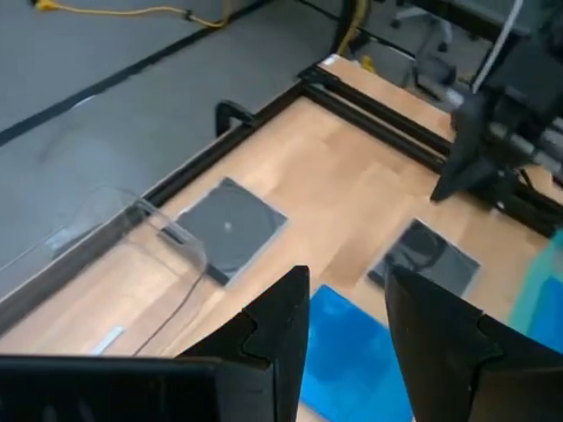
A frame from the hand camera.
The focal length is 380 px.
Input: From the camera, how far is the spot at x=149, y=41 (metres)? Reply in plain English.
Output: I'd say 2.27 m.
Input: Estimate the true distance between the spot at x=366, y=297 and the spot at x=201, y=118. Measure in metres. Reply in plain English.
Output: ~1.62 m
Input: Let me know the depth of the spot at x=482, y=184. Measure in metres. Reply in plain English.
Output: That's 0.64 m.
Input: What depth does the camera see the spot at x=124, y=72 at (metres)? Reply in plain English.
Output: I'd say 2.07 m.
